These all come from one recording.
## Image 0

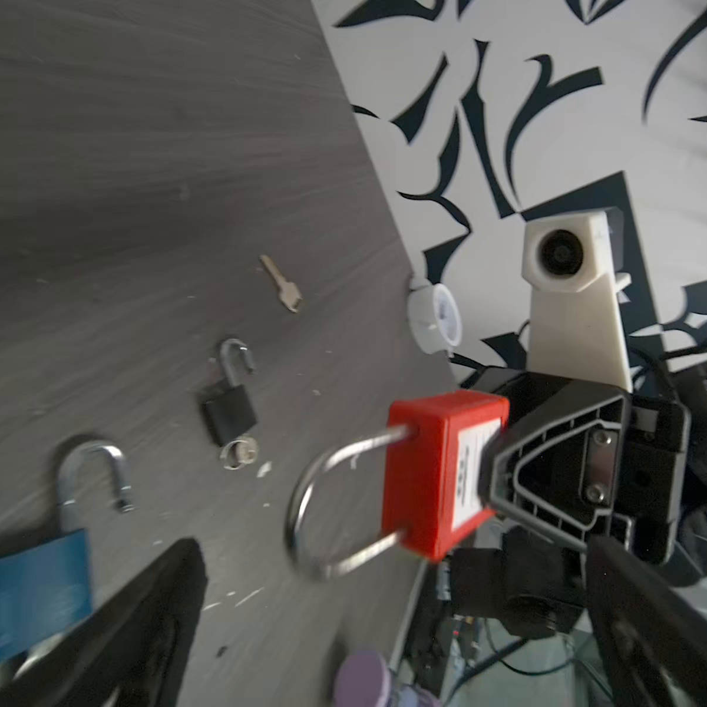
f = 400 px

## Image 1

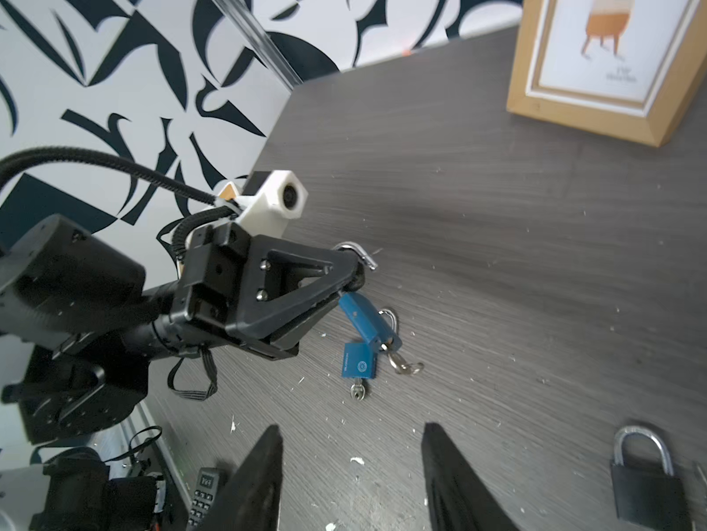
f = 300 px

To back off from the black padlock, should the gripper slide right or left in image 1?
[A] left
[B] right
A

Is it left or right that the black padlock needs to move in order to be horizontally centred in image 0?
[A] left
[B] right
B

